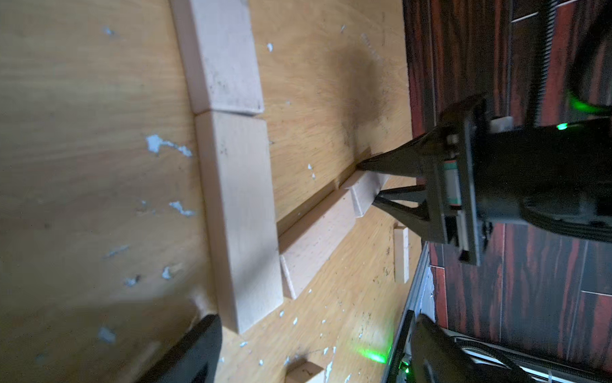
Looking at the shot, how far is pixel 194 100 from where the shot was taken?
0.093m

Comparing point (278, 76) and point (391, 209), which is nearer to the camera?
point (278, 76)

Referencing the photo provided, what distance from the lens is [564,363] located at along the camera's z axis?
18.38 inches

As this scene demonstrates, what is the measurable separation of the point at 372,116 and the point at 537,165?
0.531 feet

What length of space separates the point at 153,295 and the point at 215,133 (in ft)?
0.198

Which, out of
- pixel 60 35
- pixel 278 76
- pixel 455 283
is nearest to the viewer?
pixel 60 35

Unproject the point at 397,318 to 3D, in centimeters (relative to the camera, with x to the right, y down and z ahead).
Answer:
(13.9, 18.1, 34.0)

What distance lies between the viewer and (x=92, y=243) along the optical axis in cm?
7.0

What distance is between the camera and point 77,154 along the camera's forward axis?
0.068 meters

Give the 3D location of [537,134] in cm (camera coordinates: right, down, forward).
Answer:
(14.3, -3.3, 13.7)

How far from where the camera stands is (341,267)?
0.200m

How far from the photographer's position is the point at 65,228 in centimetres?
6.5

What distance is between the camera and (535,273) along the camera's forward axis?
0.441 m

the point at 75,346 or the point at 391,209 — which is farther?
the point at 391,209

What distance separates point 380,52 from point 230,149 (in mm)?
277

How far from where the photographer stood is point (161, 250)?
0.085 metres

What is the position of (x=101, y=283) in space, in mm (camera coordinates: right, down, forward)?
(-63, 27, 71)

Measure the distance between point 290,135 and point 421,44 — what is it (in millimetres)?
428

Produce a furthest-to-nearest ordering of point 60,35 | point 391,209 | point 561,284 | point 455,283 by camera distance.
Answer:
point 455,283 > point 561,284 > point 391,209 > point 60,35

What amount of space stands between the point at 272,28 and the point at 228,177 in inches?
3.56

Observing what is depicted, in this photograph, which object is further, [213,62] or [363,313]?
[363,313]

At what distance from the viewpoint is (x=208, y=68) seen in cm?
8.9
